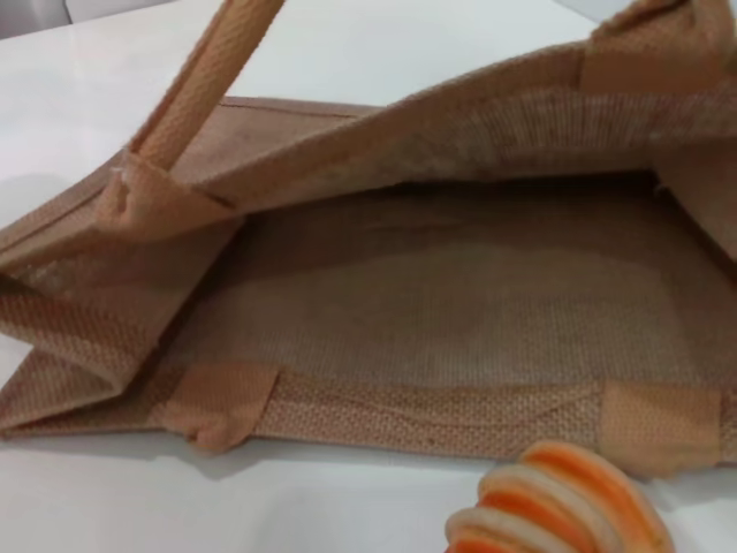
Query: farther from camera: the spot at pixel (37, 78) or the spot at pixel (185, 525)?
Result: Looks like the spot at pixel (37, 78).
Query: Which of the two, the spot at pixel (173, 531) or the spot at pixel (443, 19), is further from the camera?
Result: the spot at pixel (443, 19)
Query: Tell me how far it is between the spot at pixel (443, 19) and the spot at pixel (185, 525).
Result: I'd say 0.478 m.
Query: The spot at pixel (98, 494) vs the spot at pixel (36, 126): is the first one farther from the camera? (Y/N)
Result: N
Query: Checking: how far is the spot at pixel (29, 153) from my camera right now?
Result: Its depth is about 0.469 m.
